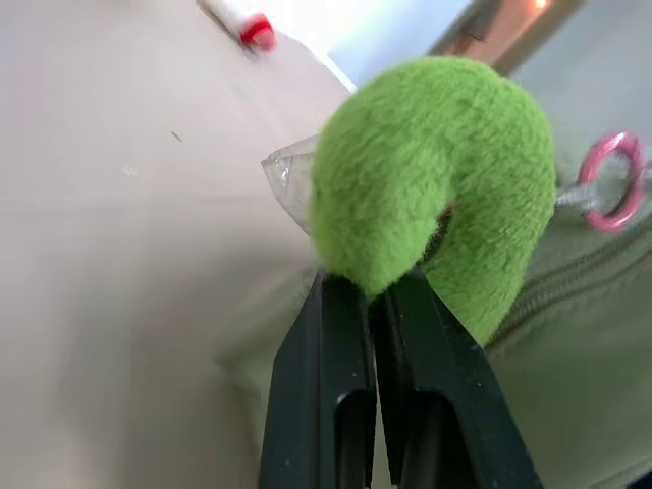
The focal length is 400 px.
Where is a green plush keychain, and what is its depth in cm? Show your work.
Location: (440, 134)
Edges: (387, 287), (485, 65)
Span in the image = √((485 - 387)² + (287 - 65)²) = 243 px
Actual span ≈ 4.7 cm
Distance = focal length · actual span / span in the image = 400 · 4.7 / 243 = 7.7 cm
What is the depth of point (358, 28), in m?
0.83
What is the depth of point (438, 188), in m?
0.07
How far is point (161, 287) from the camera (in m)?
0.18
